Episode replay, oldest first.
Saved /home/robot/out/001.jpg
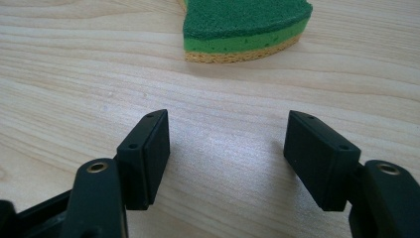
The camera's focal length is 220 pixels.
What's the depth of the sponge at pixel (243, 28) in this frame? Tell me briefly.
Close to 11.9cm.
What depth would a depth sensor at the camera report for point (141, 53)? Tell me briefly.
Roughly 14.3cm from the viewpoint.
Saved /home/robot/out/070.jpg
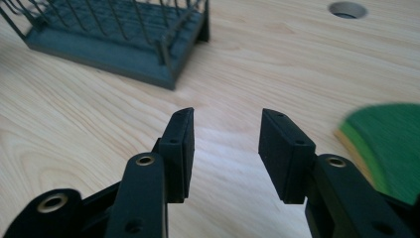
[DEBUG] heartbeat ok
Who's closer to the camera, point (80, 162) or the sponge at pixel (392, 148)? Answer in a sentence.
The nearer one is the sponge at pixel (392, 148).
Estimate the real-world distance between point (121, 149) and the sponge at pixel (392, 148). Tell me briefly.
20.1cm
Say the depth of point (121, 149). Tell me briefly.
18.5cm.
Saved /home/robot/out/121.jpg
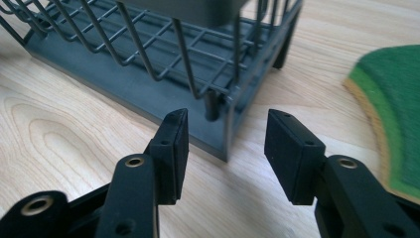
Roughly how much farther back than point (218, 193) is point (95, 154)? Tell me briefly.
By about 2.0cm.
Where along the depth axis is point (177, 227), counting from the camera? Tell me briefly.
12.4cm or so.
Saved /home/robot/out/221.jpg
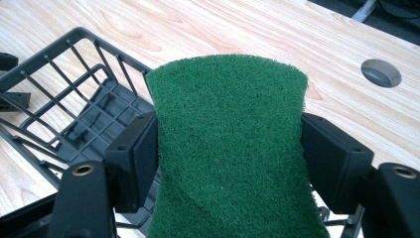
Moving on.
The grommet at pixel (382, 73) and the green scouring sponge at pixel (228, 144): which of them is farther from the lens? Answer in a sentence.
The grommet is the more distant one.
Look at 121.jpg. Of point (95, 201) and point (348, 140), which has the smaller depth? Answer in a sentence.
Point (95, 201) is closer.
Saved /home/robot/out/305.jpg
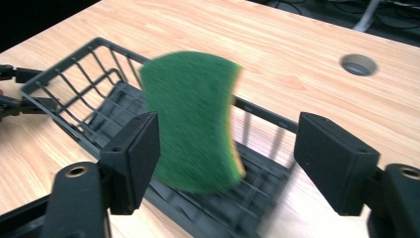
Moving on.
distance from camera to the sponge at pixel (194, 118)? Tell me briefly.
Close to 14.9cm.
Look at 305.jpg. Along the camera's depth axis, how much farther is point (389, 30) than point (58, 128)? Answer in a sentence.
I'd say 112.0cm.
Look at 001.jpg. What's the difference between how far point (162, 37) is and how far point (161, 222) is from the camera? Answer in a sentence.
It's 5.3cm farther away.
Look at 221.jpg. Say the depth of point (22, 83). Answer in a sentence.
It's about 26.9cm away.
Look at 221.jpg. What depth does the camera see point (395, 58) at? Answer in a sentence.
Its depth is about 30.0cm.
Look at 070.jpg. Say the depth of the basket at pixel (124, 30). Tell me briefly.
Looks like 24.3cm.
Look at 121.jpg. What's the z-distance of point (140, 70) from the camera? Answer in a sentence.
Point (140, 70) sits about 16.2cm away.
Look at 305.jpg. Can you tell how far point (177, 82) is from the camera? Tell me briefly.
Depth: 15.1cm.
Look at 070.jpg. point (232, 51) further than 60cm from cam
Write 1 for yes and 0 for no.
0
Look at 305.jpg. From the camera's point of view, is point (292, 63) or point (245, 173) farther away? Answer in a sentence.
That would be point (292, 63).
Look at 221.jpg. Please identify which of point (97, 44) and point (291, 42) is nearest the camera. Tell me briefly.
Point (97, 44), it seems.
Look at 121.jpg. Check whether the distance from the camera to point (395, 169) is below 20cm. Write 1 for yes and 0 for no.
1
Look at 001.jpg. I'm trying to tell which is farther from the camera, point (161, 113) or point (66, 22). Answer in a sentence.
Point (66, 22) is deeper.
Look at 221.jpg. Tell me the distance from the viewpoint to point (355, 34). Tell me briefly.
32.2cm, roughly.
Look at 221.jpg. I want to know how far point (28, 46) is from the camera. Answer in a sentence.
It's 29.8cm away.
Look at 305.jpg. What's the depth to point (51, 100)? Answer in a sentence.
The depth is 28.4cm.
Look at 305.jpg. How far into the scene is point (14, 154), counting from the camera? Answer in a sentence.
It's about 27.1cm away.
